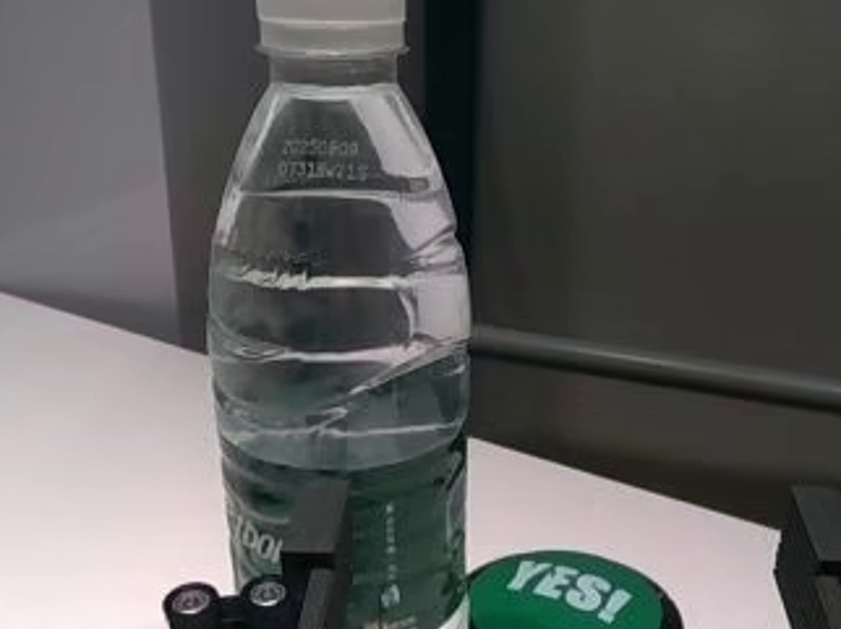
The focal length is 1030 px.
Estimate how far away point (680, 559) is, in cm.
42.4
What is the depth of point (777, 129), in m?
0.81
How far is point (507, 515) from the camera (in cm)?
45.2
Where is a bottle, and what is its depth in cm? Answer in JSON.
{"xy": [340, 291], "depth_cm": 21.9}
